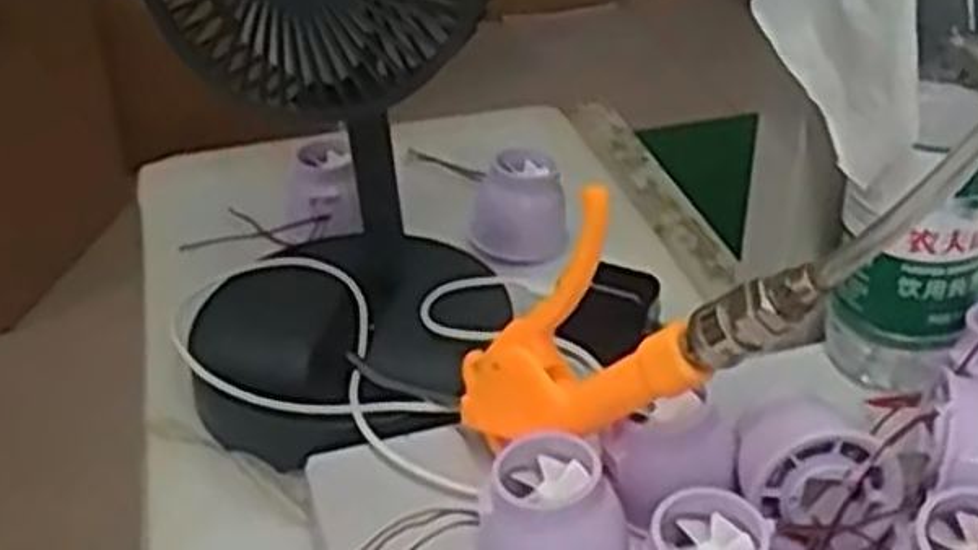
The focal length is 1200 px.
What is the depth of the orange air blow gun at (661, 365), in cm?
46.2
